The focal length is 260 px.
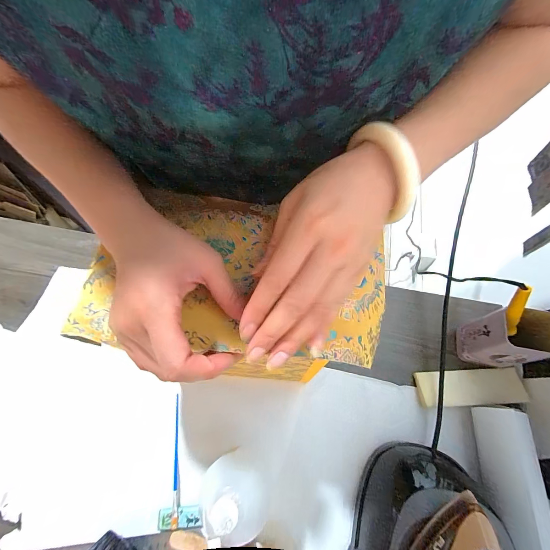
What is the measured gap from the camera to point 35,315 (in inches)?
19.75

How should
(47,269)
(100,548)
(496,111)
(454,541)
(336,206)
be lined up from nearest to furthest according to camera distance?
1. (336,206)
2. (496,111)
3. (454,541)
4. (100,548)
5. (47,269)

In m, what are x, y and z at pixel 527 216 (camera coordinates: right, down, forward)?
(0.445, -0.104, 0.464)

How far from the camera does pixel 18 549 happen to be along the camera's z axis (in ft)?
1.130

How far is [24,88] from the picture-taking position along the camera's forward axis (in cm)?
23.6

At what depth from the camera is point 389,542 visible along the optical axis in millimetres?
289

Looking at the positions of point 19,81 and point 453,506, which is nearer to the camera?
point 19,81

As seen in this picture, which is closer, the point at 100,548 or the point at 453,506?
the point at 453,506

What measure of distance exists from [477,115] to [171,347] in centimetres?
30.0

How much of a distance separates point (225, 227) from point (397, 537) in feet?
1.239

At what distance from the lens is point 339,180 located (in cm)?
17.9

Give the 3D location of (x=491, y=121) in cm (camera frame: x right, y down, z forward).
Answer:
(19.0, -13.5, 23.1)

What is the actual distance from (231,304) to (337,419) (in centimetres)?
31.1

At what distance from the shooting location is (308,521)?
0.347 metres

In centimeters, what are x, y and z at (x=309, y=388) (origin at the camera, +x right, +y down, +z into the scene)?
(5.6, 18.4, 42.7)

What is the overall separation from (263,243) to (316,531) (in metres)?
0.385

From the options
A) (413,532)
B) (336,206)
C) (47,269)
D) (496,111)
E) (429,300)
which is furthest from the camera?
(47,269)

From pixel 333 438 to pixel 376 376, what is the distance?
118mm

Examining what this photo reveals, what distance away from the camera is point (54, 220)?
121.8cm

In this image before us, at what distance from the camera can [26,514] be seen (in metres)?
0.357

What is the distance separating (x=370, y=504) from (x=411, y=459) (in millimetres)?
78

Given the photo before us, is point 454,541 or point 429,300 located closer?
point 454,541

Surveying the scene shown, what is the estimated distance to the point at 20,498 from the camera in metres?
0.364
